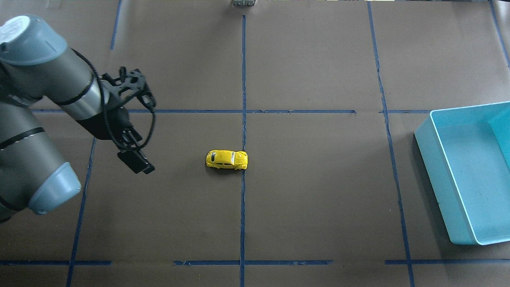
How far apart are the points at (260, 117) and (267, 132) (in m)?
0.049
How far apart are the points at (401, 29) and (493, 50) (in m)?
0.281
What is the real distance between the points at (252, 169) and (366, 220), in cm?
31.1
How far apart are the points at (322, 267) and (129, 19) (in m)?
0.906
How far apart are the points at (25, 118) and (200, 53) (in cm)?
58.8
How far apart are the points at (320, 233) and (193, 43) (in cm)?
66.1
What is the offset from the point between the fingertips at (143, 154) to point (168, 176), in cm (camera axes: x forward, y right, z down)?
14.5, 1.6, 6.0
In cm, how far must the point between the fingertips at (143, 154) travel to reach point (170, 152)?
17.2
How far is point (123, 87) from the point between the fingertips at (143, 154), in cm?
18.3
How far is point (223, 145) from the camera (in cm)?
85.9
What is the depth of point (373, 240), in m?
0.776
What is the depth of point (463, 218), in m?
0.718
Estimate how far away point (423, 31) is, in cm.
99.5
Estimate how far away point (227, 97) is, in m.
0.915
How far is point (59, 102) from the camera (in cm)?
49.1
